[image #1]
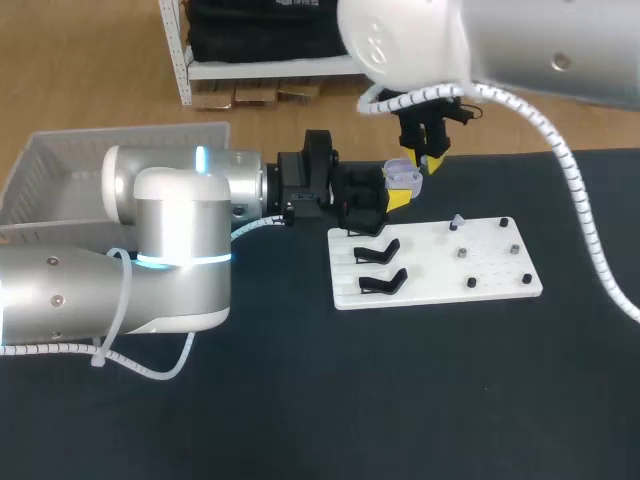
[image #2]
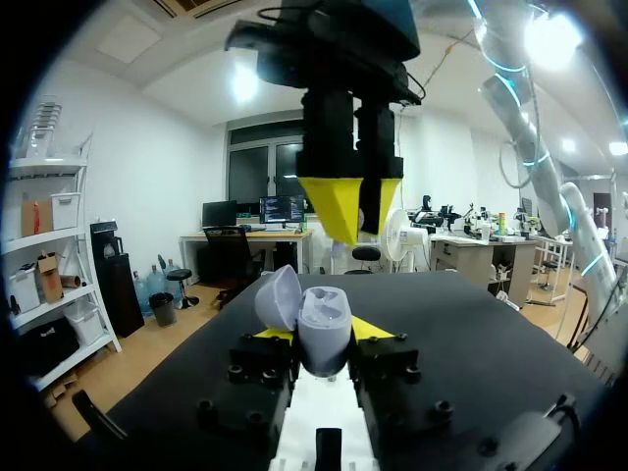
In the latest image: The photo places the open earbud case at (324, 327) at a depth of 0.08 m.
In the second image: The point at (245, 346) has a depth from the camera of 0.07 m.
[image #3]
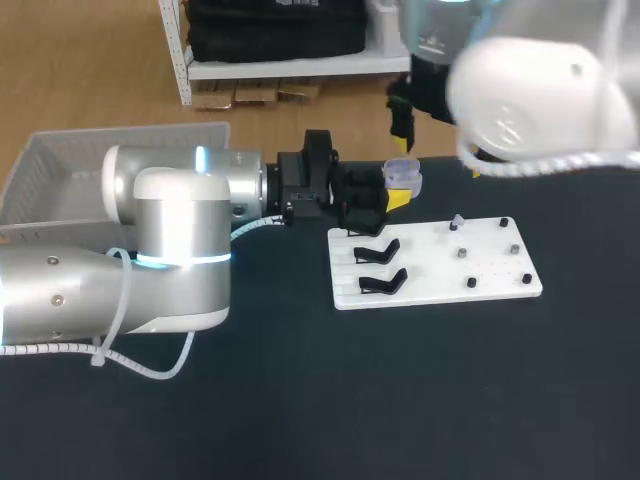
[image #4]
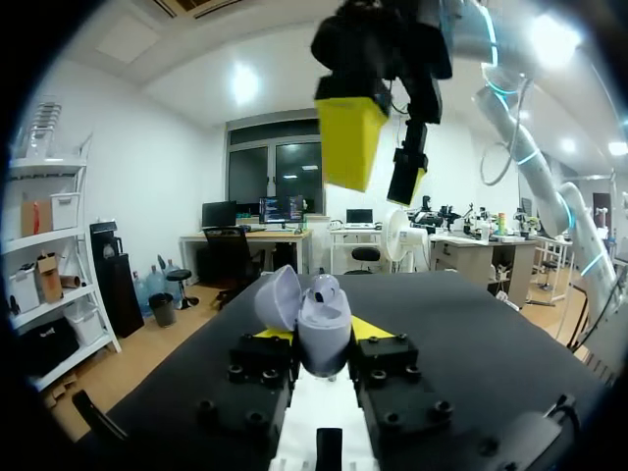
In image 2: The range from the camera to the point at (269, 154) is 2.97 m.
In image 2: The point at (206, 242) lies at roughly 2.62 m from the camera.
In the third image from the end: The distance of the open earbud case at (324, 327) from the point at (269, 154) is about 3.31 m.
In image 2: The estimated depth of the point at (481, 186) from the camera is 2.33 m.
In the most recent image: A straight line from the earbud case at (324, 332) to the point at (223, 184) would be 3.56 m long.
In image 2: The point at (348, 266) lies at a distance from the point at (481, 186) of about 2.32 m.
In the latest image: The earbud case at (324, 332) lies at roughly 0.08 m from the camera.
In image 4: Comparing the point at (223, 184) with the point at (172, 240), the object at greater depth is the point at (223, 184).
